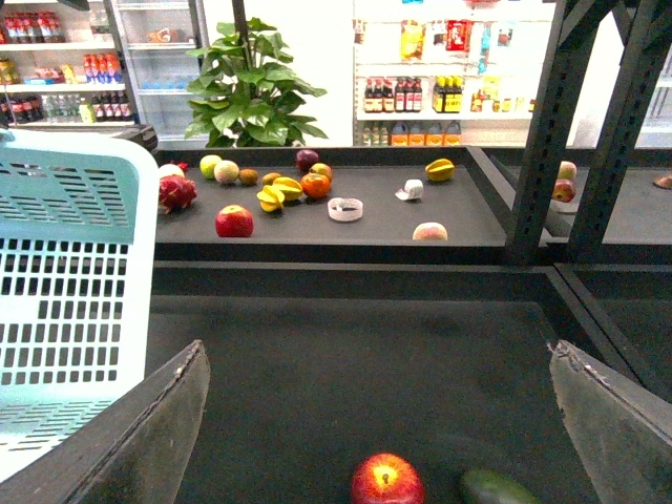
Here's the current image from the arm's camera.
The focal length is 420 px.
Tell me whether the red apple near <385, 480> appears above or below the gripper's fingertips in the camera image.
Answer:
below
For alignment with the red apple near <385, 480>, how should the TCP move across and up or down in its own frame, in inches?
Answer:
right 1.7, down 14.2
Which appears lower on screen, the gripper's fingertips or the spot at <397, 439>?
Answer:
the spot at <397, 439>
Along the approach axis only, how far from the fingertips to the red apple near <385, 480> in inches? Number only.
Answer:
7.5
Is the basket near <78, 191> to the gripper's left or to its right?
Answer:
left
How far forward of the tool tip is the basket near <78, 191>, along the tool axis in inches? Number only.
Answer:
12.6
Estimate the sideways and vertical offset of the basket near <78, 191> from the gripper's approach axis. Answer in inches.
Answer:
left 10.6, down 3.3
